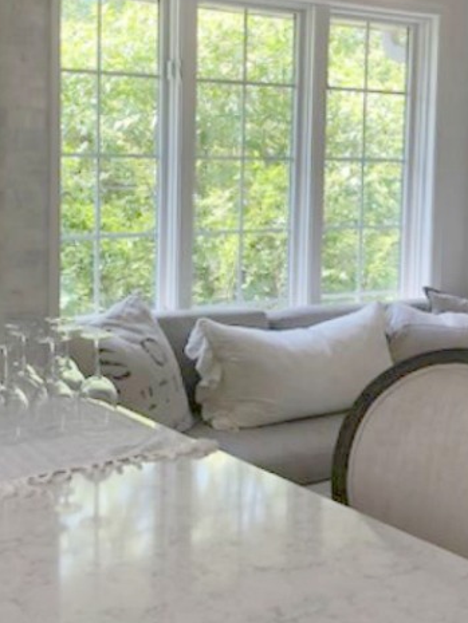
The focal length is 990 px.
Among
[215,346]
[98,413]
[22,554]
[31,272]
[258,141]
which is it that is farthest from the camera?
[258,141]

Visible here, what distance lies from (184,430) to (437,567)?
1.89 m

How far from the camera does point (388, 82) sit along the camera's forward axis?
4.25 meters

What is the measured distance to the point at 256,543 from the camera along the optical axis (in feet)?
4.50

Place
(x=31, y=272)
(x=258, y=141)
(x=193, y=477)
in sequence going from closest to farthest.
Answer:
(x=193, y=477), (x=31, y=272), (x=258, y=141)

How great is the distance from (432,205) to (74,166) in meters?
1.72

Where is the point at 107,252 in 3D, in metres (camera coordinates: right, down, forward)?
(-0.46, -0.21, 3.55)

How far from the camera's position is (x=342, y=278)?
4.21m

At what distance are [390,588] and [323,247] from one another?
2.95 m

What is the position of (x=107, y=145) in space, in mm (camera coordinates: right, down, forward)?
(-454, -599, 3502)

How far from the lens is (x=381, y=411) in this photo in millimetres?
1742

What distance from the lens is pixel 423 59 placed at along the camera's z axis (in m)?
4.29

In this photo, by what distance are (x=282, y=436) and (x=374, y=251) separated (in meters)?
1.42

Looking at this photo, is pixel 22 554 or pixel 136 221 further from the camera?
pixel 136 221

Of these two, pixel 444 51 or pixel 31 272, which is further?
pixel 444 51

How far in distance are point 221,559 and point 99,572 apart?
0.16 metres

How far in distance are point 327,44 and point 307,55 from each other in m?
0.10

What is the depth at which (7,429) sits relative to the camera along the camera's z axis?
188 cm

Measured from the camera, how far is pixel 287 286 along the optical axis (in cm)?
407

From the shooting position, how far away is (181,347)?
11.1 ft

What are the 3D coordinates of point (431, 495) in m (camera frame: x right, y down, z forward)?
(0.32, 0.29, 1.63)

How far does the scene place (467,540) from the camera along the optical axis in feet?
5.07

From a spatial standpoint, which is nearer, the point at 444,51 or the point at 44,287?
the point at 44,287
